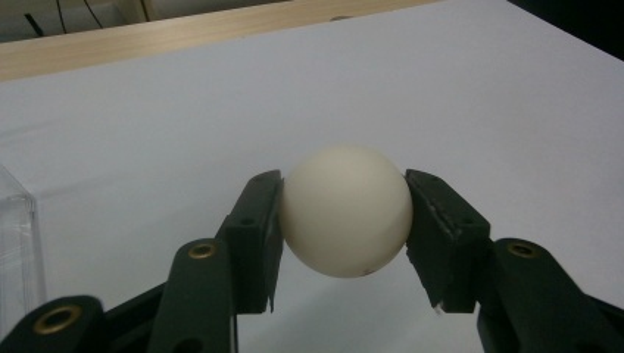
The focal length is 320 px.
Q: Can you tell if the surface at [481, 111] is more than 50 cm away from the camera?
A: No.
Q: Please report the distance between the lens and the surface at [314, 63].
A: 30 cm.
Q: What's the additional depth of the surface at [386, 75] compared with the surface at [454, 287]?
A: 24 cm.
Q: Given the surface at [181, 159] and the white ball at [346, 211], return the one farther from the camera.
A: The surface at [181, 159].
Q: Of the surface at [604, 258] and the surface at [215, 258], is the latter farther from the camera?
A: No.
